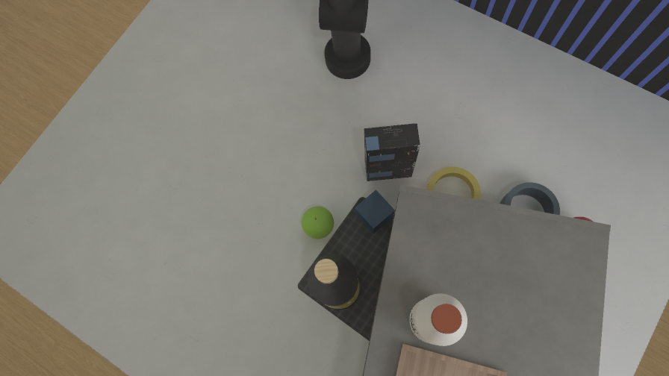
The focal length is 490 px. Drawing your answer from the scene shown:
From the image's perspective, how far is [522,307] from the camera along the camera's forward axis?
2.061ft

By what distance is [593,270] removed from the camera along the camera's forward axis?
2.083 ft

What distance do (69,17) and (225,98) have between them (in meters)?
1.638

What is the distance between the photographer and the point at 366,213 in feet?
2.939

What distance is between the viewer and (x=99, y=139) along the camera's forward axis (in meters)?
1.033

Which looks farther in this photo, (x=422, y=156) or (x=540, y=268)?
(x=422, y=156)

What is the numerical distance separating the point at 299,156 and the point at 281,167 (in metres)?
0.042

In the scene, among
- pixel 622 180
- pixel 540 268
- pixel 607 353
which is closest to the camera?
pixel 540 268

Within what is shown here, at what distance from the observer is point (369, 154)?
816 mm

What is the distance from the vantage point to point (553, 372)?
605 millimetres

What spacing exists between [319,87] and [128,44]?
450 millimetres

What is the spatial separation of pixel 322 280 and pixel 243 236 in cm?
37.1

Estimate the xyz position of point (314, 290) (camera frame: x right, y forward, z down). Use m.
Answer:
(-0.029, 0.715, 0.150)

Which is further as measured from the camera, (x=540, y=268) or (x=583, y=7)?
(x=583, y=7)

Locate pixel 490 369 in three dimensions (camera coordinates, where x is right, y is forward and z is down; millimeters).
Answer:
(191, 600, 223)

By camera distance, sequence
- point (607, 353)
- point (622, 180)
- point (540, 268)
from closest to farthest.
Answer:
point (540, 268) < point (607, 353) < point (622, 180)

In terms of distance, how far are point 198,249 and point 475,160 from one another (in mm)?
572

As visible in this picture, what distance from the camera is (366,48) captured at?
1.011 metres

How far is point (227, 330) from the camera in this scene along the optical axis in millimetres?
907

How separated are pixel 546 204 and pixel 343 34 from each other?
1.612 feet

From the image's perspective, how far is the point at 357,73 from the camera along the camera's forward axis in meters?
1.014

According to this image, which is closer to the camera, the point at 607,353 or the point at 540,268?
the point at 540,268

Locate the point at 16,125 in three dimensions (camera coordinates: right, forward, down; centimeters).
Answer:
(-135.8, 208.7, -26.6)
